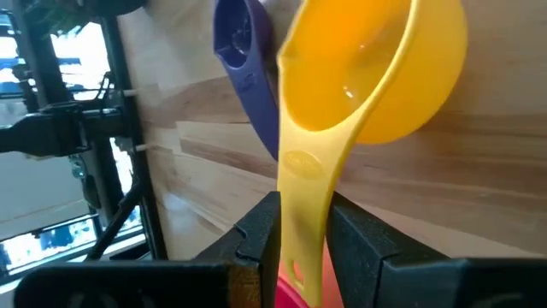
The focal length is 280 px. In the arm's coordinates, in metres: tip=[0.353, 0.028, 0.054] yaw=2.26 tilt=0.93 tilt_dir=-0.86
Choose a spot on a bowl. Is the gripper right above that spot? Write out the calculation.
Bowl: pixel (375, 69)
Going straight down, the gripper lands at: (305, 202)
Gap right in the picture: about -0.010 m (measured in the arm's xy plane; from this camera angle, the point appears right of the landing spot)
Gap up in the picture: about 0.047 m
Picture right, in the arm's axes = (cos(yaw), sin(yaw)) = (cos(2.26), sin(2.26)) = (-0.636, 0.772)
Picture up, in the arm's axes = (-sin(yaw), cos(yaw)) = (-0.772, -0.636)
Move = gap right * picture right + gap up * picture up = -0.010 * (-0.636, 0.772) + 0.047 * (-0.772, -0.636) = (-0.030, -0.038) m
Target = tip + move = (0.353, 0.028) + (-0.030, -0.038) = (0.323, -0.010) m
Length of the move = sqrt((-0.030)^2 + (-0.038)^2) = 0.048 m
Lined up (within 0.02 m)? 0.048 >= 0.02, so no
